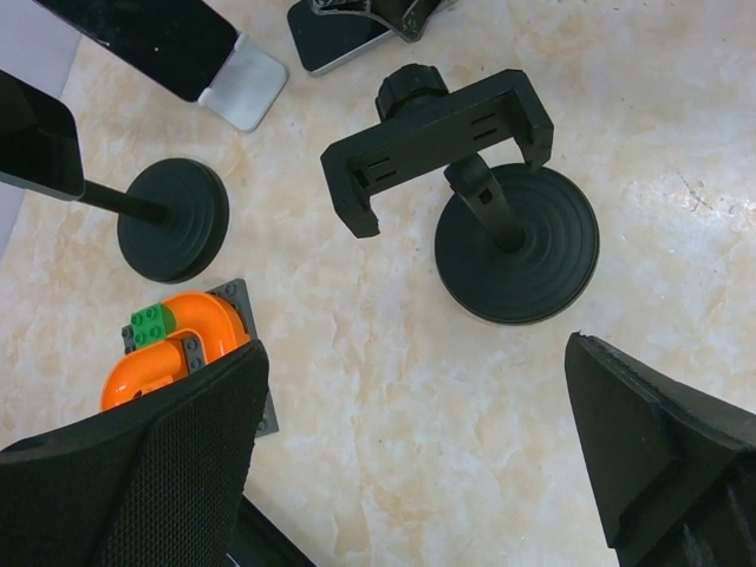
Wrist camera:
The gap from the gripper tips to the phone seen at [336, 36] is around 361mm.
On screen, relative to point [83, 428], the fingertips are higher.
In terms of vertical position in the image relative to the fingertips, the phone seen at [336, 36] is further up.
